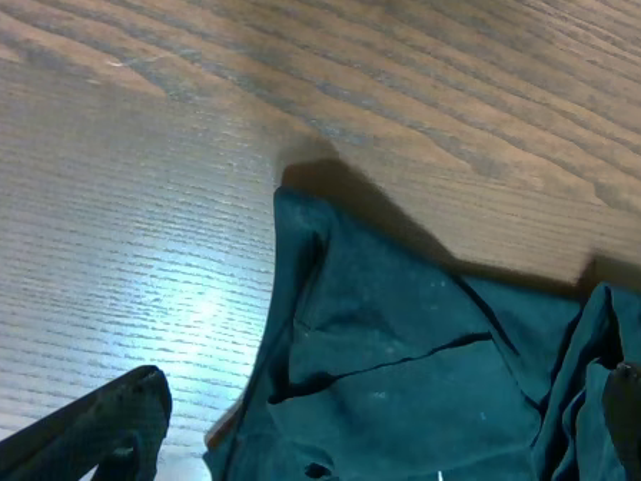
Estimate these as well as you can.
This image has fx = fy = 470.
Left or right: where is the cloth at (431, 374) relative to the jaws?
Right!
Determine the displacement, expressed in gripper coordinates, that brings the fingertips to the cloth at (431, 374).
Right 2.4 centimetres, down 11.1 centimetres, forward 11.9 centimetres
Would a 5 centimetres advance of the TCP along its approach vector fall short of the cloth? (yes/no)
yes
